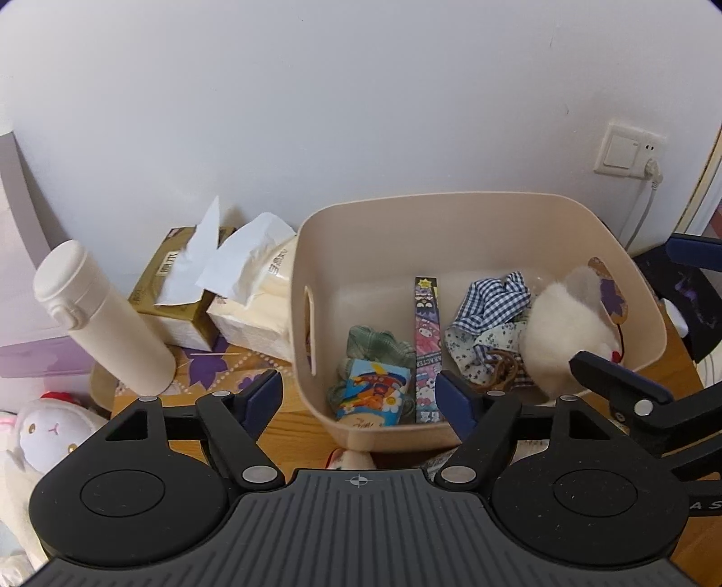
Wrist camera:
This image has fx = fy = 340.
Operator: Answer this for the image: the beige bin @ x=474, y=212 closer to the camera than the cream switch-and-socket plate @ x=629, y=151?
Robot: yes
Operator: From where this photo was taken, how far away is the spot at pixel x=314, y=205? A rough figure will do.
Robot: around 38 centimetres
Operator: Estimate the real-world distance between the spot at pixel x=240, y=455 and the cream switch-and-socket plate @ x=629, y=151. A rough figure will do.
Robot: around 61 centimetres
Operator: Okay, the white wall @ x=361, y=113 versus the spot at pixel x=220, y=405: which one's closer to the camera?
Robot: the spot at pixel x=220, y=405
